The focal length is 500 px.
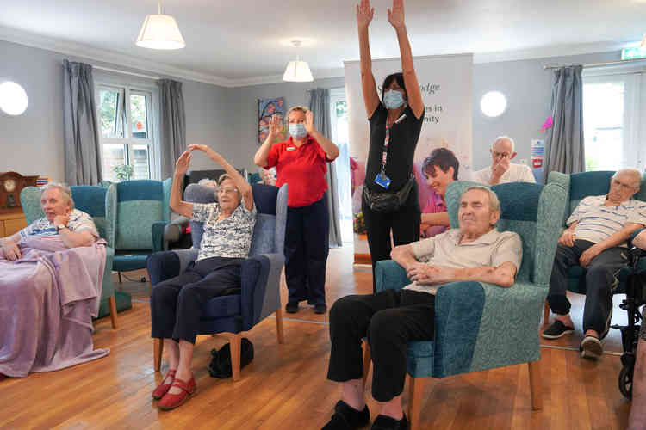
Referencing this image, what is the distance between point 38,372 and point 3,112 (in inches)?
129

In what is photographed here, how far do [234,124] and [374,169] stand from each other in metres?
6.05

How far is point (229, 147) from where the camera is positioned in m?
8.24

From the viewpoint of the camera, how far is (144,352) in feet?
9.61

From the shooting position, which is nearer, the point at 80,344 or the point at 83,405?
the point at 83,405

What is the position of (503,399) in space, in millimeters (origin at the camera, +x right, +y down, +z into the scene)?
(807, 826, 2248)

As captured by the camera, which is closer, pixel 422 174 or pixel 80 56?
pixel 422 174

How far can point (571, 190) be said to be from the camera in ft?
11.9

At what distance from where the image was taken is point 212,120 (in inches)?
309

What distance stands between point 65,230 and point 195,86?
4.86m

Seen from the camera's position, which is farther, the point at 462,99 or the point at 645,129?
the point at 645,129

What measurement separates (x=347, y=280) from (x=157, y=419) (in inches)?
111

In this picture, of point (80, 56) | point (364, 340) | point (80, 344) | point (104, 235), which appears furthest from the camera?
point (80, 56)

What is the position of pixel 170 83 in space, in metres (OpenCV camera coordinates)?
(-2.06, -1.77, 6.79)

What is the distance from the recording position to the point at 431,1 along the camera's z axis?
13.6 ft

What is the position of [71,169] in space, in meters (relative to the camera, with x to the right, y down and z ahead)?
(-2.70, -0.49, 5.41)

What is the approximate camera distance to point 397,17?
2.26 metres

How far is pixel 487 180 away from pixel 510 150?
0.30 m

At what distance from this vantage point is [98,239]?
319cm

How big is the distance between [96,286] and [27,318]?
46cm

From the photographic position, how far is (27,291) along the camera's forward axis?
8.64 ft

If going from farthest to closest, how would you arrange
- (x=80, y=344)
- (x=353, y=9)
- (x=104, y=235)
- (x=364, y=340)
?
(x=353, y=9) > (x=104, y=235) > (x=80, y=344) > (x=364, y=340)

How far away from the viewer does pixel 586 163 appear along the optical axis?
20.8 feet
